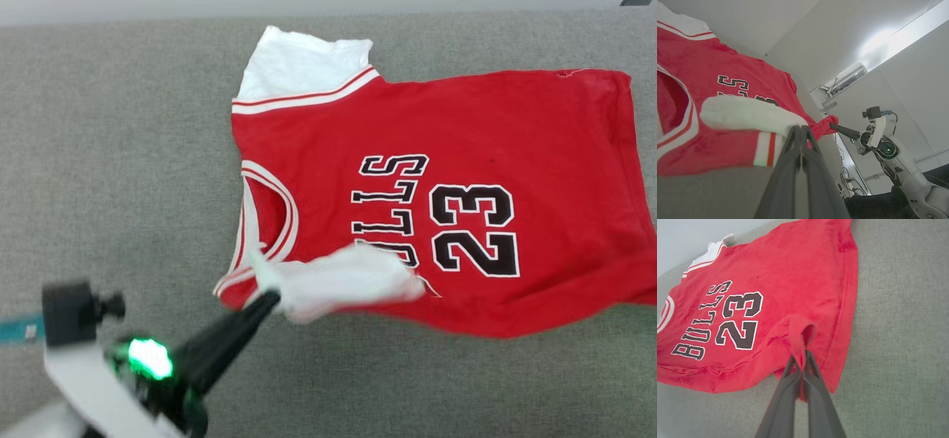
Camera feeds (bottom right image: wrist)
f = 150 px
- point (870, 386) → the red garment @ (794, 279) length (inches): 6.3
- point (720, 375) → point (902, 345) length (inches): 8.8
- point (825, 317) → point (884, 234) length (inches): 5.6
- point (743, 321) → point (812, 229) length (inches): 6.8
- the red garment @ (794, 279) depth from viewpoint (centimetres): 20.9
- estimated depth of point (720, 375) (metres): 0.206
